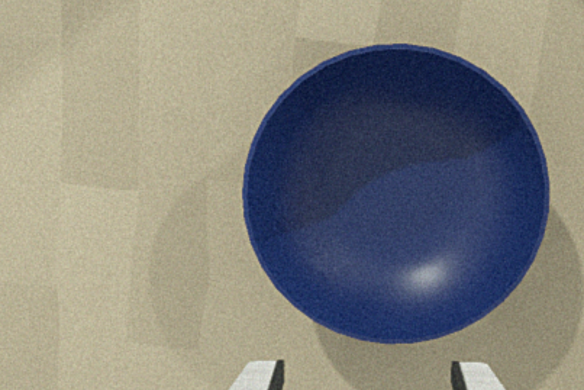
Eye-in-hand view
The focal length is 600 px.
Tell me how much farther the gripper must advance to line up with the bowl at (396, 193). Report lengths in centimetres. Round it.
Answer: 27 centimetres
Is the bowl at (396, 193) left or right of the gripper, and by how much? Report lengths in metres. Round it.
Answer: right by 0.02 metres
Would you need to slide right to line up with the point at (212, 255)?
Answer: nope
